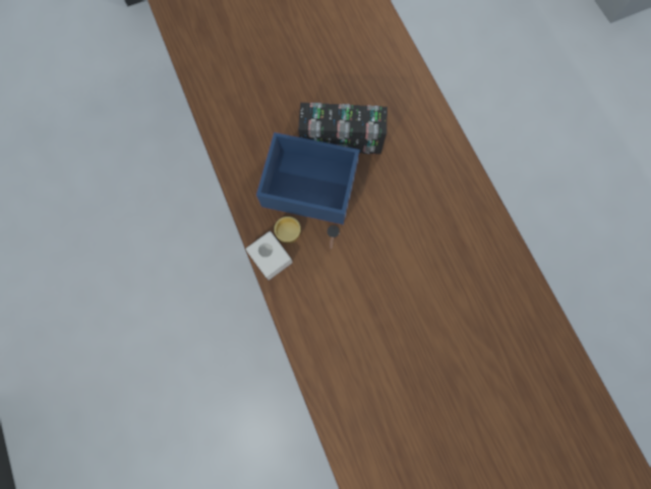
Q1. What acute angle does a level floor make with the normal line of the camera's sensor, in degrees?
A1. 76

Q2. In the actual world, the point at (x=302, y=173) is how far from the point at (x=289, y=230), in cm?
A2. 13.3

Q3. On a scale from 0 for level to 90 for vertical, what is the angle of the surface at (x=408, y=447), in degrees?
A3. 0

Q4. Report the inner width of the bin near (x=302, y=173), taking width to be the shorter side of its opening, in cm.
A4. 12.9

